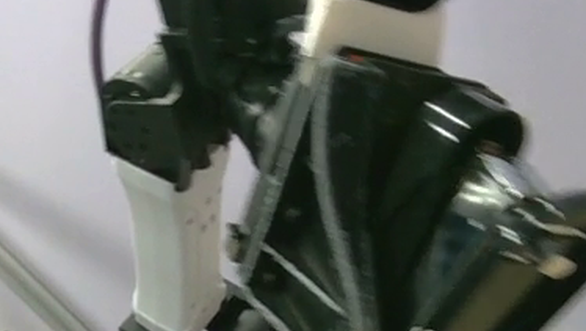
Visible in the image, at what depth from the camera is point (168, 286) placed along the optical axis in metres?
0.480

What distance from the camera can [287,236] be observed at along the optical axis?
0.264 meters

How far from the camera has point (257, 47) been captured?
32.2 cm

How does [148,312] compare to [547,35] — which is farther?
[547,35]

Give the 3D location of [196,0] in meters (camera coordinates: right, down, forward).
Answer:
(-0.043, -0.071, 0.308)

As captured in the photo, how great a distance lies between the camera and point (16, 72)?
808mm

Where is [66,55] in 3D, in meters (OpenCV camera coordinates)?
(-0.269, -0.129, 0.802)

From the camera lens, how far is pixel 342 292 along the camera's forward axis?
23.9 cm

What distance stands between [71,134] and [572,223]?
2.380 feet

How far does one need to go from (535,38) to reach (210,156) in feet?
1.630

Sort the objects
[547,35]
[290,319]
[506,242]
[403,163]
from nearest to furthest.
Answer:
1. [506,242]
2. [403,163]
3. [290,319]
4. [547,35]

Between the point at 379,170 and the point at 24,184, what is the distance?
693mm

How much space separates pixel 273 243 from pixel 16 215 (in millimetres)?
671

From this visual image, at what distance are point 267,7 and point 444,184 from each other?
0.135 metres

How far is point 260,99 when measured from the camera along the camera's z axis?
0.319 meters

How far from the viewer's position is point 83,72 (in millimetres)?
804

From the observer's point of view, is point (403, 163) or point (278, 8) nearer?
point (403, 163)

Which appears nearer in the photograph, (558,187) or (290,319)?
(290,319)

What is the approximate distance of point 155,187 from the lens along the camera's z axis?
1.342 ft

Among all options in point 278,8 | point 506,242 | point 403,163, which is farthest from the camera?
point 278,8

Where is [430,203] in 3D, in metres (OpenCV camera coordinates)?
(0.042, 0.012, 0.220)

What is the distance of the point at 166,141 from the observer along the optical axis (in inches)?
14.58

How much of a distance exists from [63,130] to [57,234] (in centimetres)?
13.3
